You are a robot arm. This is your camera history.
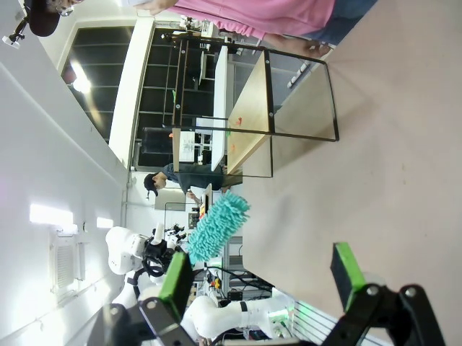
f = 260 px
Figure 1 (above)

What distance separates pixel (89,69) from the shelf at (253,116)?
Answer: 6.39 m
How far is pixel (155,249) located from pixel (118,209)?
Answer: 4.66 m
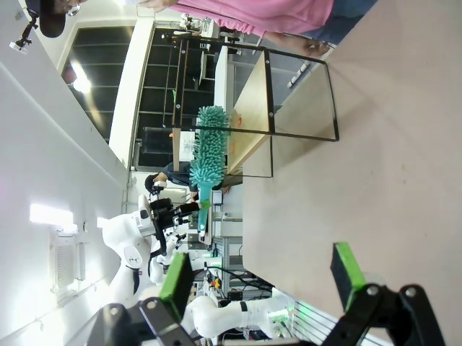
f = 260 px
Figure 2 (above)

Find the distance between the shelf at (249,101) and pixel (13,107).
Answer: 2.15 m
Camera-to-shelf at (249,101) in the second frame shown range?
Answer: 0.61 m
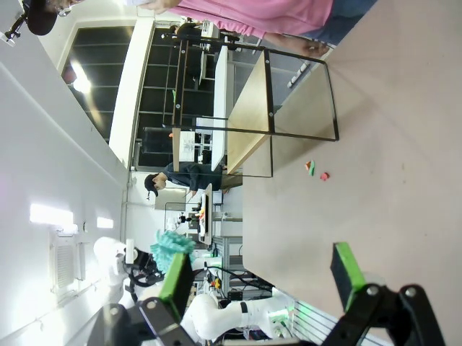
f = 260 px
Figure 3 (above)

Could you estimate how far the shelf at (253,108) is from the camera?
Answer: 0.58 m
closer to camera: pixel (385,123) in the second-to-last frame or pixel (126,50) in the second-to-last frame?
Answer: Pixel (385,123) in the second-to-last frame
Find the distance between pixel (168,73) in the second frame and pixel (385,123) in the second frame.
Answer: 6.22 m
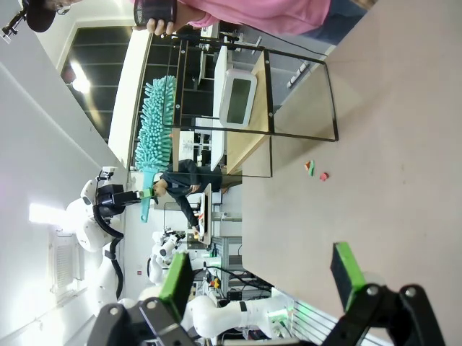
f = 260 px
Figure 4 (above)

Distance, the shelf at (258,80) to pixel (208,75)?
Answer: 6.05 m
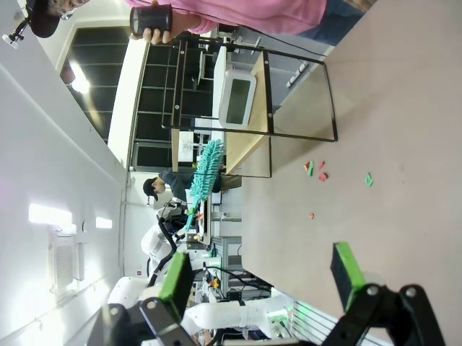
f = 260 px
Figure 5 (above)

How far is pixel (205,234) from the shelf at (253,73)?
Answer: 2.01 m
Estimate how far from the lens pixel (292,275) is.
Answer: 0.68 m
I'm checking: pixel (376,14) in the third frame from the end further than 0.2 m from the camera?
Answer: Yes
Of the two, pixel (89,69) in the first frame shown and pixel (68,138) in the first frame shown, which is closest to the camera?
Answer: Pixel (68,138) in the first frame shown
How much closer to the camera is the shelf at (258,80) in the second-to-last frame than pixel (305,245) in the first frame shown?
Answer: 0.08 m
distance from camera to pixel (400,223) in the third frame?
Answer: 0.34 m
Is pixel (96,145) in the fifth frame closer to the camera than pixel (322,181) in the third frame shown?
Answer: No
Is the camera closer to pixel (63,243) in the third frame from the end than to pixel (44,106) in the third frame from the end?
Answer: No
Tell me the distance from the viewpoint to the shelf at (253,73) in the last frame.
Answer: 0.58 m
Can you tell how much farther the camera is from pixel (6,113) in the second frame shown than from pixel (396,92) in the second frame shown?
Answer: 1.19 m
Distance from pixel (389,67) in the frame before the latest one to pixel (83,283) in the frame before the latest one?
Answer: 3.99 m
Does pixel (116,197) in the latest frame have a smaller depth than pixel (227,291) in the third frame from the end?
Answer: No
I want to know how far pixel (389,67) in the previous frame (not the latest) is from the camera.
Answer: 0.36 m
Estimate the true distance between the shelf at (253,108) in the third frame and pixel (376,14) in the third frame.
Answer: 0.35 m
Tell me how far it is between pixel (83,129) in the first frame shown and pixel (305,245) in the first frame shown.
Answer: 3.54 m
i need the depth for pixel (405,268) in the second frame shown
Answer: 0.32 m
